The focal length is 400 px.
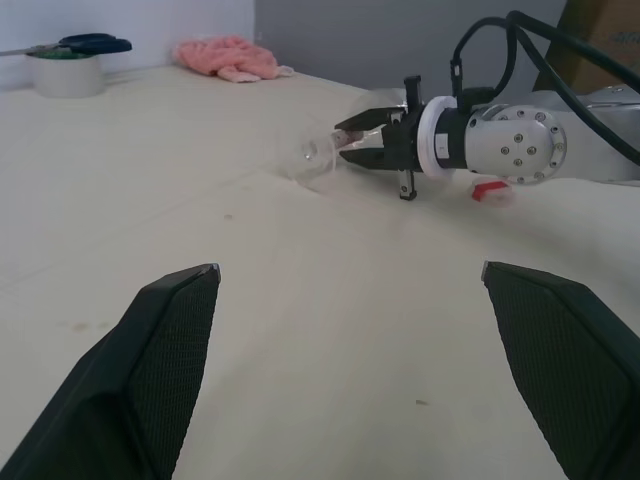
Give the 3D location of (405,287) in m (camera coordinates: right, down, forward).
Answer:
(0.054, 0.028, 0.251)

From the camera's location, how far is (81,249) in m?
0.254

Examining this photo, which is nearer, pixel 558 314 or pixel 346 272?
pixel 558 314

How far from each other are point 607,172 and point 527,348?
0.226 m

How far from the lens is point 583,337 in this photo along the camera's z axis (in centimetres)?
6.7

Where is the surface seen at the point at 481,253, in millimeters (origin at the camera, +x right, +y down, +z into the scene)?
(119, 8, 291)

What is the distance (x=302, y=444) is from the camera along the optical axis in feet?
0.527

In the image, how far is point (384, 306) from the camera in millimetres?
234

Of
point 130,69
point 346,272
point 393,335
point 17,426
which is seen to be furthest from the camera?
point 130,69

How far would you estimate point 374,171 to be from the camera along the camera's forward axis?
0.396 m

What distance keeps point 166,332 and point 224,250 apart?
0.200 m

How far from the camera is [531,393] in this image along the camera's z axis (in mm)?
81

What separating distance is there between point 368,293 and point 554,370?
17.0cm

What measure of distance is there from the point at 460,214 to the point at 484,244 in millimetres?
45

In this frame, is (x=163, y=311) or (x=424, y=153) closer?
(x=163, y=311)

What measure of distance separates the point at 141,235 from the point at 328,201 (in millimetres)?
149

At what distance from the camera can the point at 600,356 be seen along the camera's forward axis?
63 millimetres

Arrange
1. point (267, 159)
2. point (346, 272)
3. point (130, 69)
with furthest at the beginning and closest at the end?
1. point (130, 69)
2. point (267, 159)
3. point (346, 272)

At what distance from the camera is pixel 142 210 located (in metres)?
0.300

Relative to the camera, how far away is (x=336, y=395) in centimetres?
18.1

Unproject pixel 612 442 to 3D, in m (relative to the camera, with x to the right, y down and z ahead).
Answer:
(0.045, 0.031, 0.061)

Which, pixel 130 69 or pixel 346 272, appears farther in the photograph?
pixel 130 69

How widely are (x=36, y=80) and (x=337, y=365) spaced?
1.844ft
